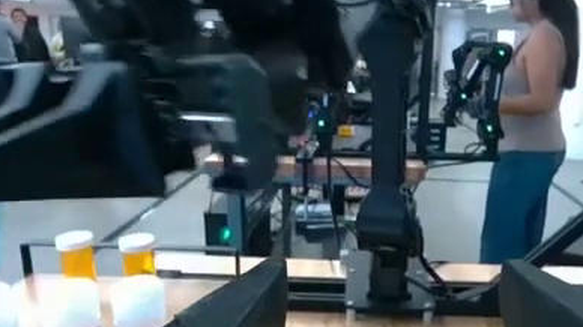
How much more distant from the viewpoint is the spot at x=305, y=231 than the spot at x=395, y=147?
2112 millimetres
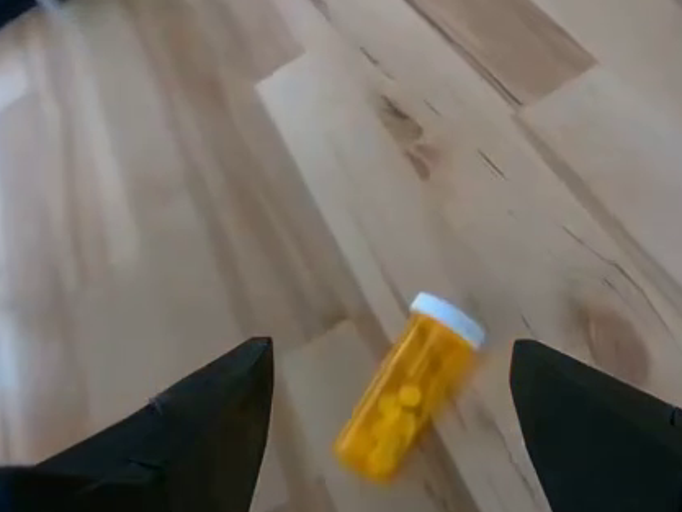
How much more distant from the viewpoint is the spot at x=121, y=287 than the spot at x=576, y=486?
178 millimetres
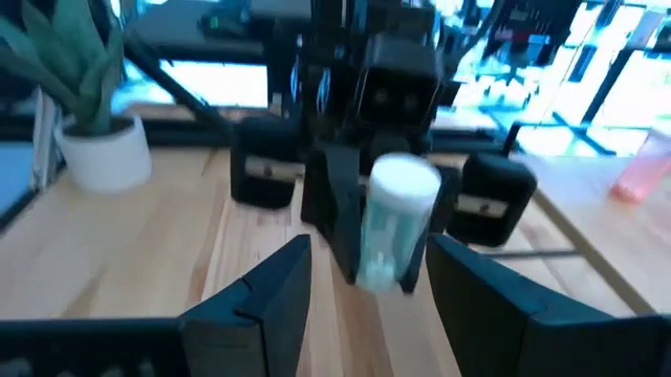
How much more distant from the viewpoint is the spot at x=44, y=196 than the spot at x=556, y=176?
116 millimetres
